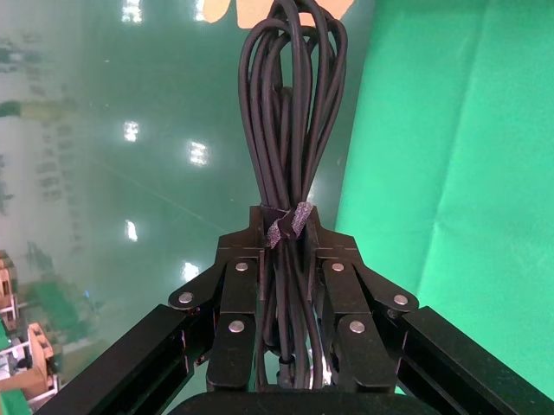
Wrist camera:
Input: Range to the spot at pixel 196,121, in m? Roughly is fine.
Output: About 0.57m
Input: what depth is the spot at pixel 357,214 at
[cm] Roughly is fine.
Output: About 45cm
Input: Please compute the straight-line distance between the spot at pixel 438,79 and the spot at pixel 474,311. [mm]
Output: About 232mm
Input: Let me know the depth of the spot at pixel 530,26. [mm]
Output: About 308mm
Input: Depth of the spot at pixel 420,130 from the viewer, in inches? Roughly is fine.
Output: About 15in
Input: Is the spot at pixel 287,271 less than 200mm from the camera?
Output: Yes
